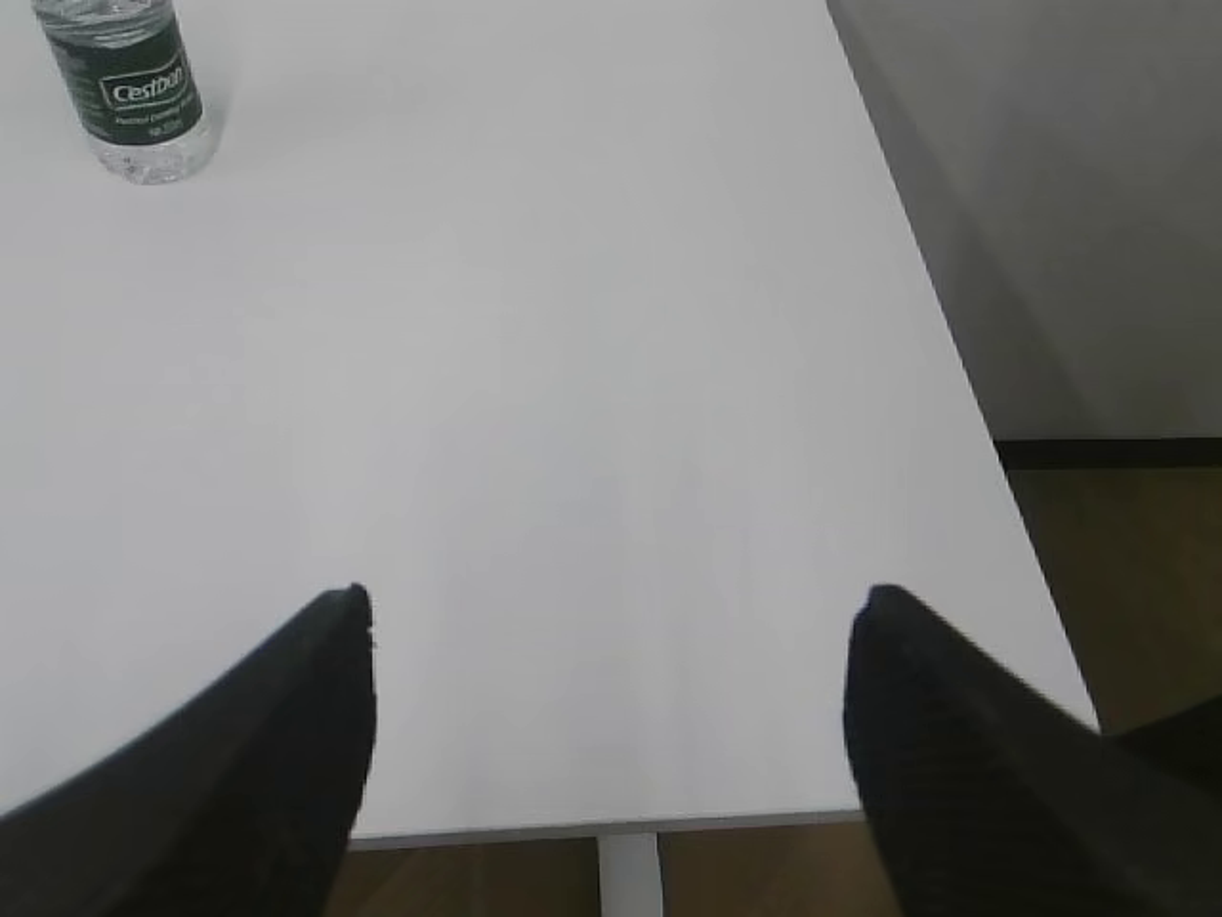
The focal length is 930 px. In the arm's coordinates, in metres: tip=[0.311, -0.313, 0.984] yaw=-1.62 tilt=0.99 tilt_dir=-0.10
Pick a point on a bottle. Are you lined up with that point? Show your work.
Bottle: at (121, 56)
Spot straight below the gripper: (547, 867)
Offset right in the picture ≈ -0.199 m
Offset up in the picture ≈ 0.327 m
Picture right, in the arm's axes = (cos(yaw), sin(yaw)) = (cos(-1.62), sin(-1.62)) = (-0.049, -0.999)
Picture up, in the arm's axes = (-sin(yaw), cos(yaw)) = (0.999, -0.049)
Move = offset right × picture right + offset up × picture up = -0.199 × (-0.049, -0.999) + 0.327 × (0.999, -0.049) = (0.336, 0.183) m
Target = tip + move = (0.311, -0.313) + (0.336, 0.183) = (0.647, -0.130) m
Length of the move = √(0.336² + 0.183²) = 0.383 m
Lined up (within 0.02 m)? 0.383 ≥ 0.02, so no
